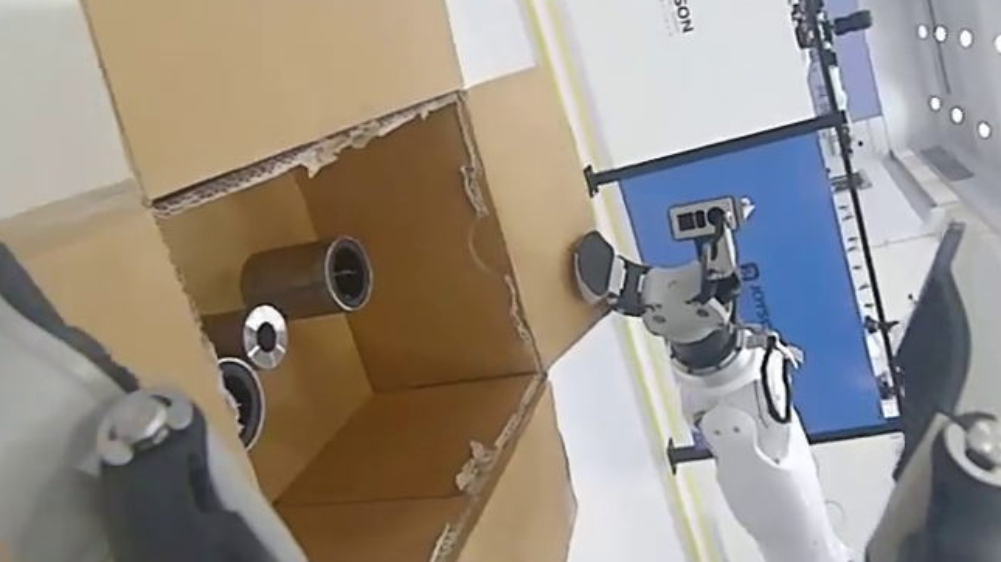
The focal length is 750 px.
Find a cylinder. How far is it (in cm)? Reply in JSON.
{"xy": [311, 280], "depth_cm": 47.7}
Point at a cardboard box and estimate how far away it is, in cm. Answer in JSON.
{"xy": [269, 30], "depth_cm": 31.4}
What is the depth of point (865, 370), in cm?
333.8
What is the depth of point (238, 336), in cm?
43.0
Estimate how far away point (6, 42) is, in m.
0.371
